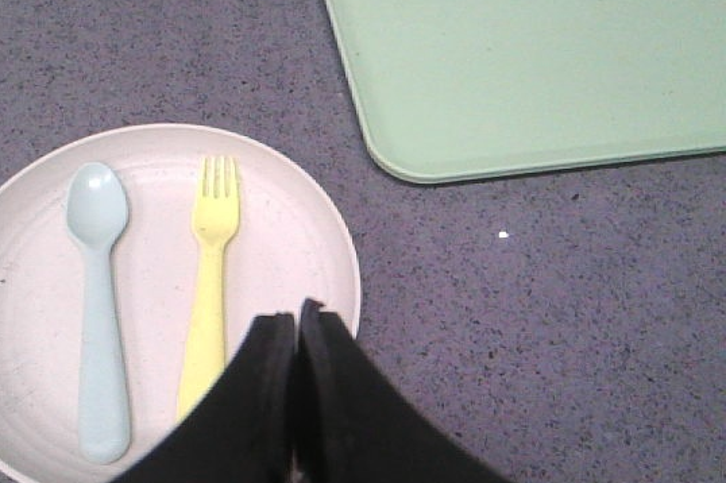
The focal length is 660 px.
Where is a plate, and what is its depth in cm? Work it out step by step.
Location: (7, 294)
Edges: (48, 155), (179, 370)
Span in pixels = √((179 - 48)² + (370 - 155)²) = 252 px
Physical span ≈ 13.5 cm
Distance from the camera = focal length · physical span / span in pixels = 660 · 13.5 / 252 = 35.4 cm
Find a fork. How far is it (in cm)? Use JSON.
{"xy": [215, 212], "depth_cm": 36.4}
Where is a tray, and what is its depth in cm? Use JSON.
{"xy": [512, 41], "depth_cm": 45.4}
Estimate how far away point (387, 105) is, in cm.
41.8
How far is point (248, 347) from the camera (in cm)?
10.4
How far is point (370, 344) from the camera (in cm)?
33.0
